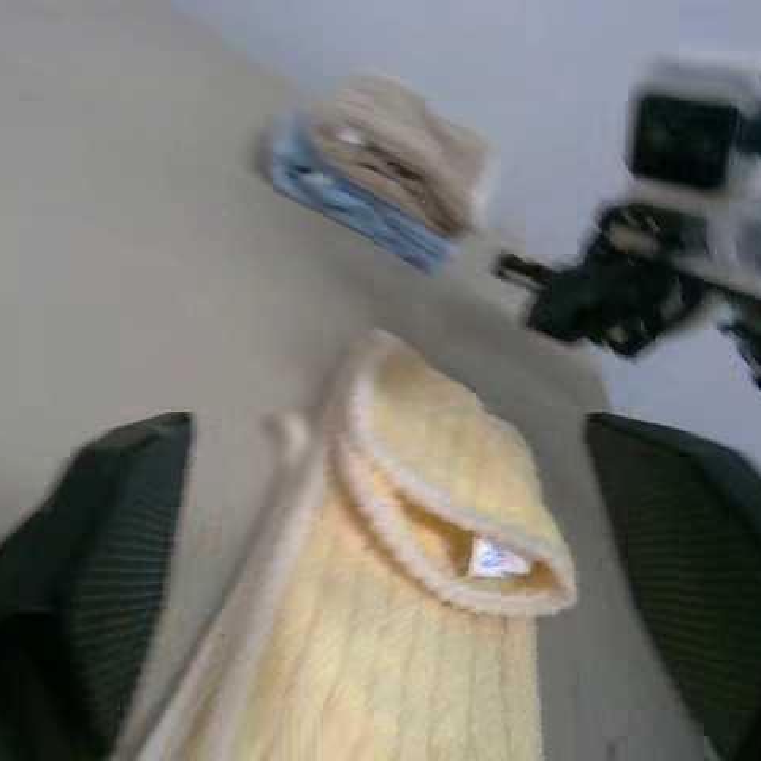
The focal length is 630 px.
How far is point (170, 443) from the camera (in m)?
0.09
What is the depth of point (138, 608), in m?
0.08
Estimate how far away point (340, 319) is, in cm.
38.9
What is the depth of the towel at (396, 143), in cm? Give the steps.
Real span ≈ 14.3 cm
Opposite edges: (330, 99), (484, 202)
Span in the image = √((484 - 330)² + (202 - 99)²) = 185 px
Depth = focal length · real span / span in the image = 630 · 14.3 / 185 = 48.7 cm
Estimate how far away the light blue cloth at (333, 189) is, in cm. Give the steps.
Real span ≈ 16.3 cm
Opposite edges: (271, 137), (434, 273)
Span in the image = √((434 - 271)² + (273 - 137)²) = 212 px
Depth = focal length · real span / span in the image = 630 · 16.3 / 212 = 48.4 cm
